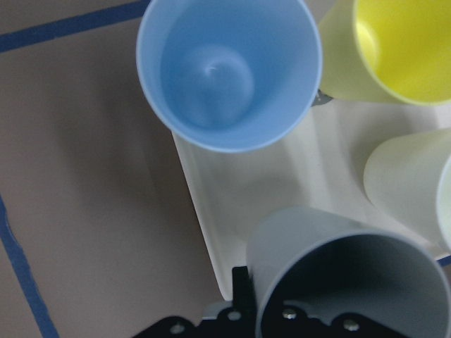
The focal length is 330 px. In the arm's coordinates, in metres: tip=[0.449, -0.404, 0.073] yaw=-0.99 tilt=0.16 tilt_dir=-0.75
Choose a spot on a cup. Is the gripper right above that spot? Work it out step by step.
Cup: pixel (229, 70)
Spot straight below the gripper: (231, 246)
Offset right in the image ≈ -0.001 m
Offset up in the image ≈ 0.118 m
Image right, in the arm's axes = (cos(yaw), sin(yaw)) = (cos(-0.99), sin(-0.99)) = (0.549, -0.836)
Image up, in the arm's axes = (-sin(yaw), cos(yaw)) = (0.836, 0.549)
Move = offset right × image right + offset up × image up = -0.001 × (0.549, -0.836) + 0.118 × (0.836, 0.549) = (0.098, 0.066) m
New position = tip + move = (0.449, -0.404) + (0.098, 0.066) = (0.547, -0.338) m
Length of the move = √(0.098² + 0.066²) = 0.118 m
Lined up (within 0.02 m)? 0.118 ≥ 0.02, so no
